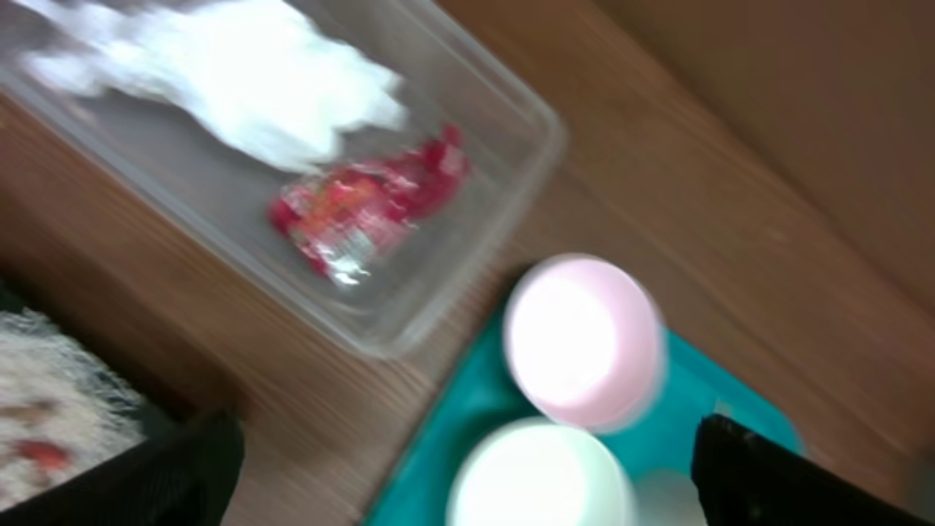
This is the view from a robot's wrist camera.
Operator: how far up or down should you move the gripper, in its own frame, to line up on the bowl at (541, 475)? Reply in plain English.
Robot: The up/down move of the end effector in its own frame that lines it up with the bowl at (541, 475) is 20.7 cm down.
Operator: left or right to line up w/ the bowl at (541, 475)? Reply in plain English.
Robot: Relative to my fingers, the bowl at (541, 475) is on my right.
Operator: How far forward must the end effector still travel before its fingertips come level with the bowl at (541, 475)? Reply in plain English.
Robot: Measured along the approach axis, the fingertips are short of the bowl at (541, 475) by 16.3 cm.
